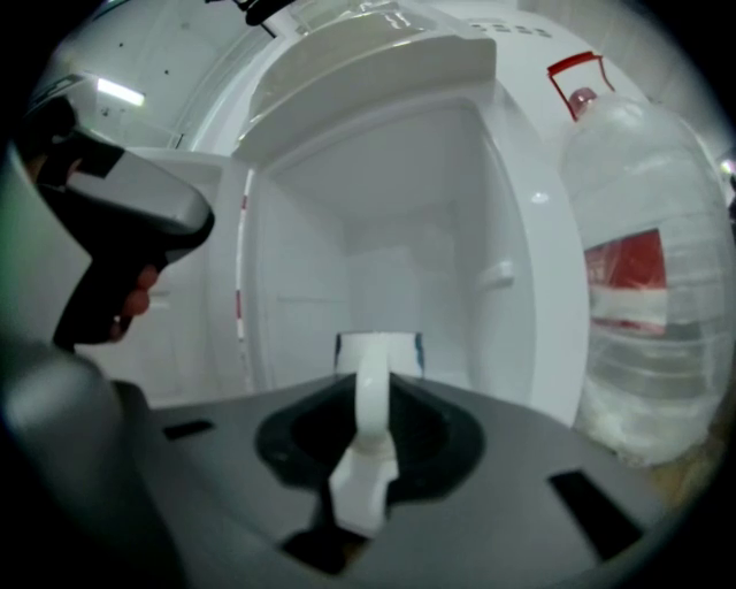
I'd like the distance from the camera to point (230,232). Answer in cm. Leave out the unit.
15.4
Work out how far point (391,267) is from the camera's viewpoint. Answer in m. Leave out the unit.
0.268
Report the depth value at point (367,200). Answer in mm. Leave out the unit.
241
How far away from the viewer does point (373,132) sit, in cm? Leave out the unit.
13.0
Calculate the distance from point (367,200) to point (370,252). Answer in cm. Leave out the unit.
8.2
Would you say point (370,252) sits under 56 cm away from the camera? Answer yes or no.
yes
